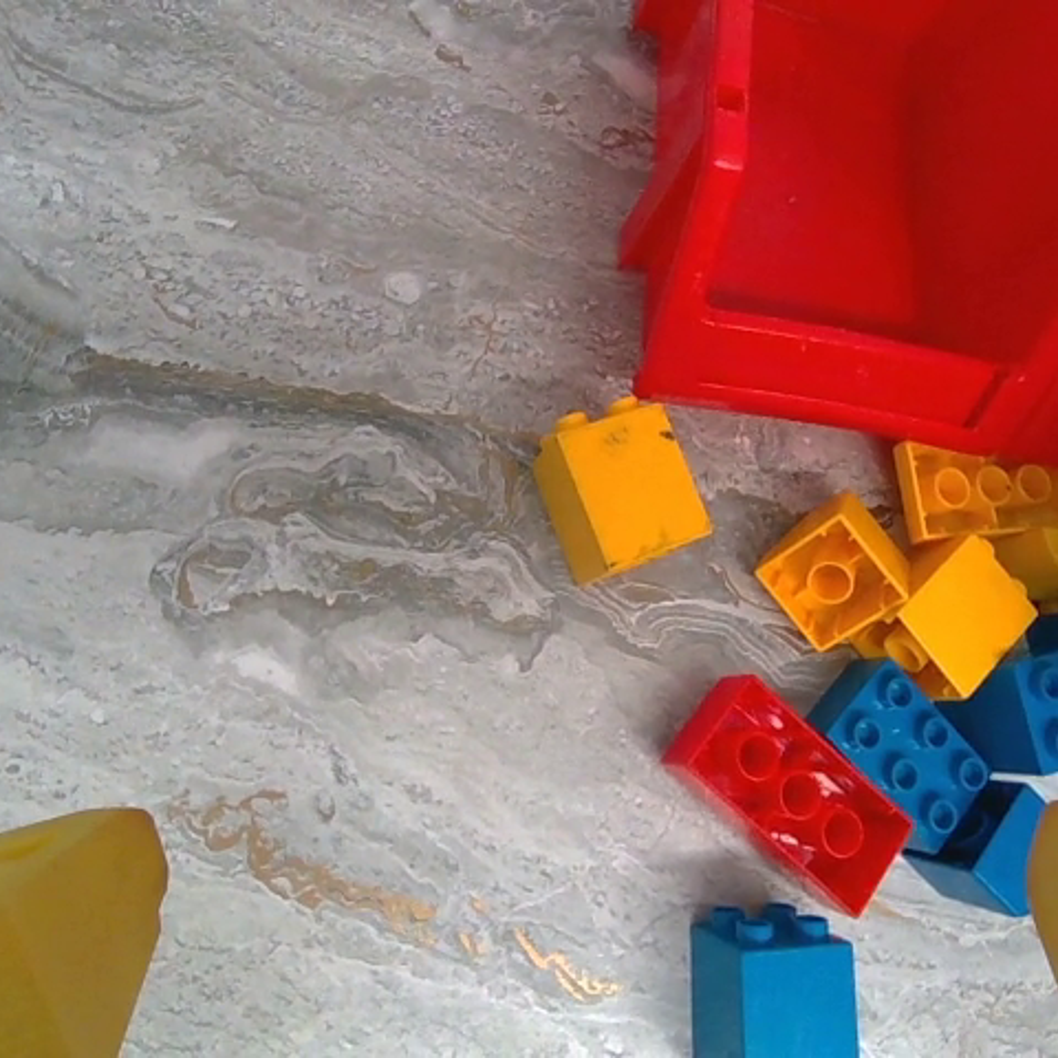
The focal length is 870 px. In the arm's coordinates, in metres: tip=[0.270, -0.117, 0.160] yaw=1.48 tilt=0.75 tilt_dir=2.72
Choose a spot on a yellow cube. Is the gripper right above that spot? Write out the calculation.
Yellow cube: pixel (620, 490)
Going straight down, the gripper lands at: (433, 797)
Offset right in the image ~ 0.041 m
Offset up in the image ~ 0.078 m
Image right, in the arm's axes = (cos(yaw), sin(yaw)) = (cos(1.48), sin(1.48)) = (0.091, 0.996)
Image up, in the arm's axes = (-sin(yaw), cos(yaw)) = (-0.996, 0.091)
Move = offset right * image right + offset up * image up = 0.041 * (0.091, 0.996) + 0.078 * (-0.996, 0.091) = (-0.074, 0.048) m
Target = tip + move = (0.270, -0.117) + (-0.074, 0.048) = (0.196, -0.069) m
Distance to move = sqrt((-0.074)**2 + 0.048**2) = 0.088 m
Lined up (within 0.02 m)? 0.088 >= 0.02, so no
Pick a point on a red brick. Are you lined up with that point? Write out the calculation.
Red brick: pixel (787, 792)
Going straight down, the gripper lands at: (433, 797)
Offset right in the image ~ 0.096 m
Offset up in the image ~ 0.001 m
Image right, in the arm's axes = (cos(yaw), sin(yaw)) = (cos(1.48), sin(1.48)) = (0.091, 0.996)
Image up, in the arm's axes = (-sin(yaw), cos(yaw)) = (-0.996, 0.091)
Move = offset right * image right + offset up * image up = 0.096 * (0.091, 0.996) + 0.001 * (-0.996, 0.091) = (0.008, 0.096) m
Target = tip + move = (0.270, -0.117) + (0.008, 0.096) = (0.278, -0.021) m
Distance to move = sqrt(0.008**2 + 0.096**2) = 0.096 m
Lined up (within 0.02 m)? 0.096 >= 0.02, so no
